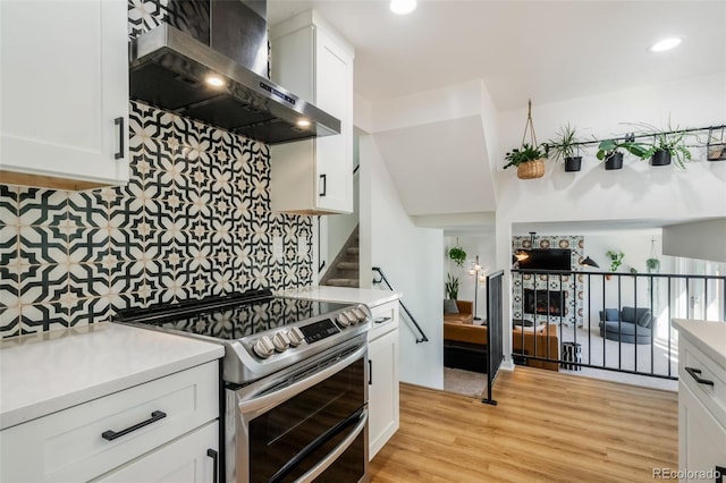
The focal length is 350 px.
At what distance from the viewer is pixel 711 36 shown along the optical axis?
238 cm

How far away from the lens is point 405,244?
4.19m

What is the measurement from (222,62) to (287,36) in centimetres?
106

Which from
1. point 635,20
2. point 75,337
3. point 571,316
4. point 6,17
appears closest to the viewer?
point 6,17

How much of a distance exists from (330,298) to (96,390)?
1.31m

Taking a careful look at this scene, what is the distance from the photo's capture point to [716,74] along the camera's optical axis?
294 centimetres

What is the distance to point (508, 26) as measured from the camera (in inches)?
87.3

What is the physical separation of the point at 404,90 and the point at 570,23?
1323 mm

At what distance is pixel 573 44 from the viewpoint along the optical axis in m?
2.44

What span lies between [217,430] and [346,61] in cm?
219

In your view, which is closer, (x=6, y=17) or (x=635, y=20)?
(x=6, y=17)

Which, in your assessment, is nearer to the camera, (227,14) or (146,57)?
(146,57)

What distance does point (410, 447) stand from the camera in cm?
222

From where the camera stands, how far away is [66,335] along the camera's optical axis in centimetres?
122

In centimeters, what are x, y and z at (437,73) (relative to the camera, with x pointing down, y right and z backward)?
(-135, 60, -283)

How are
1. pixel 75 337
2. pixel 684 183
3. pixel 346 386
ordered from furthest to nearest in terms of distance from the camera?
pixel 684 183 > pixel 346 386 > pixel 75 337

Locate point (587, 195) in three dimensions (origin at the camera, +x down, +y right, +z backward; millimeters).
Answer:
(-451, 2198, -3465)

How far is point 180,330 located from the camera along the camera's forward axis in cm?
127

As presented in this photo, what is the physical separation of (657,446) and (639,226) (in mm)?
3364

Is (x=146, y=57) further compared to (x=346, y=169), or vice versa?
(x=346, y=169)

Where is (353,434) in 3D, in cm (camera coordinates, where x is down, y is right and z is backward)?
(91, -5, -165)

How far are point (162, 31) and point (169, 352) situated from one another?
101 cm

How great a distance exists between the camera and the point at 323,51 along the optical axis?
2.13 metres
